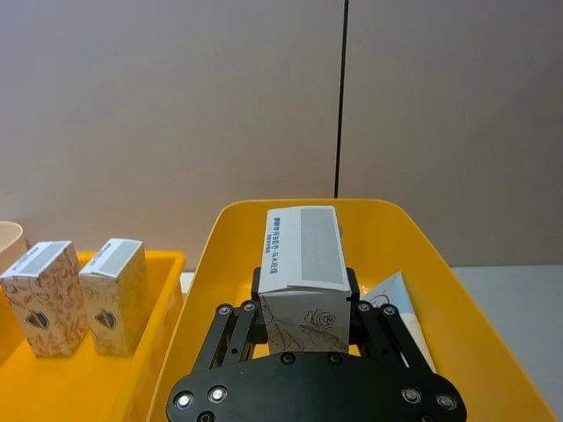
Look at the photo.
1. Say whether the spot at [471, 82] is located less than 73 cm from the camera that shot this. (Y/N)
Y
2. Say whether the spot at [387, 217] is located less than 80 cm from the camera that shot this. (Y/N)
Y
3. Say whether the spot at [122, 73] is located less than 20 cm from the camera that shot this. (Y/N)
N
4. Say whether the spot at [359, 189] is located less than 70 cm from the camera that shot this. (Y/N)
Y
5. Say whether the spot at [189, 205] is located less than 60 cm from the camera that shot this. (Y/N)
Y
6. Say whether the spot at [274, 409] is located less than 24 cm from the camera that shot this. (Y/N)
Y
